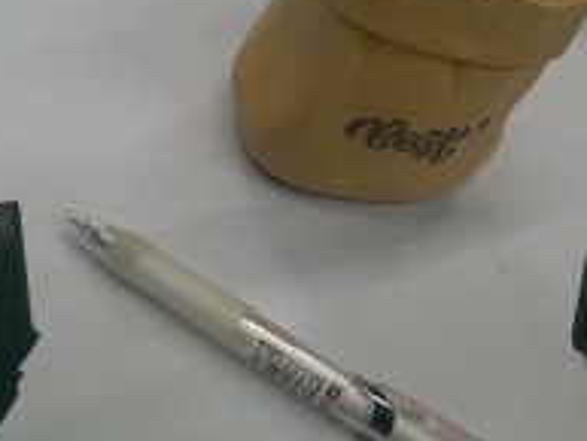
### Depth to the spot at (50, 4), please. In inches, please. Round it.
9

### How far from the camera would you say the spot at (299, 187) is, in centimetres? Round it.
20

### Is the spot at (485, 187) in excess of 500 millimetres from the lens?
no

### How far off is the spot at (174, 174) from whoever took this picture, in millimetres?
195

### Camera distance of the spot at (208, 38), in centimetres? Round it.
24

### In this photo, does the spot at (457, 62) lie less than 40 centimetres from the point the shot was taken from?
yes

